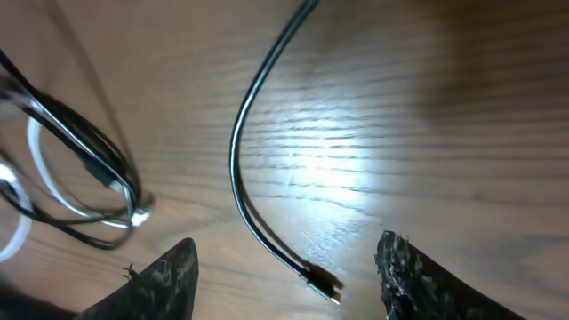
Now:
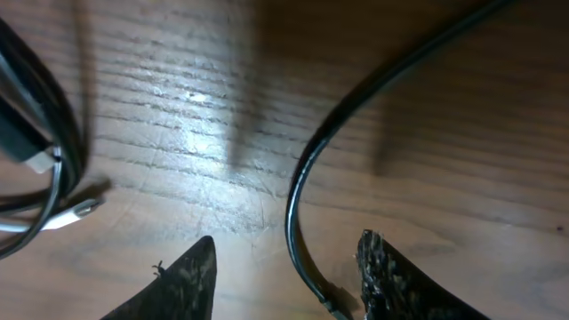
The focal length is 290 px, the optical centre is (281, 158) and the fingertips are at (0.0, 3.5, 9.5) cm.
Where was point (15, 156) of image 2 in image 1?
[103, 183]
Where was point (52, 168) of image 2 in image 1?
[122, 189]
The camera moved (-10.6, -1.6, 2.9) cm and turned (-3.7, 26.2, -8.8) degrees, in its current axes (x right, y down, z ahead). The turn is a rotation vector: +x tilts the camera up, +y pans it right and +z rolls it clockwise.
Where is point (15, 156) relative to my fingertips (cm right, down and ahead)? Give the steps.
Match in image 1: (103, 183)
Lens distortion: small
Without the rotation = (103, 183) rotated by (3.7, -26.2, 8.8) degrees = (-179, 115)
Shift in x = -179 - 15 = -194 px
Pixels from centre = -179 - 281 = -460 px
Depth = (focal length * move right - pixels from centre * move ahead) / shift = (290 * (-10.6) - (-460) * 2.9) / (-194) = (-3074 - (-1334)) / (-194) = -1740 / (-194) = 9.0 cm
Right of the camera: about -8.4 cm
Down from the camera: about -0.1 cm
From the fingertips = (right, down, depth) - fingertips = (-8.4, -0.1, 9.0) - (0.0, 3.5, 9.5) = (-8.4, -3.6, -0.5) cm
If I closed now, would that point be between the fingertips? no
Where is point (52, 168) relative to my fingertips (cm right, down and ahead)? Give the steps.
Match in image 1: (122, 189)
Lens distortion: small
Without the rotation = (122, 189) rotated by (3.7, -26.2, 8.8) degrees = (-134, 130)
Shift in x = -134 - 52 = -186 px
Pixels from centre = -134 - 281 = -415 px
Depth = (focal length * move right - pixels from centre * move ahead) / shift = (290 * (-10.6) - (-415) * 2.9) / (-186) = (-3074 - (-1203.5)) / (-186) = -1870.5 / (-186) = 10.1 cm
Right of the camera = (x - centre x) * depth / focal length = (52 - 281) * 10.1 / 290 = -8.0 cm
Down from the camera = (y - centre y) * depth / focal length = (168 - 158) * 10.1 / 290 = 0.3 cm
From the fingertips = (right, down, depth) - fingertips = (-8.0, 0.3, 10.1) - (0.0, 3.5, 9.5) = (-8.0, -3.2, 0.6) cm
If I closed now, would that point be between the fingertips? no
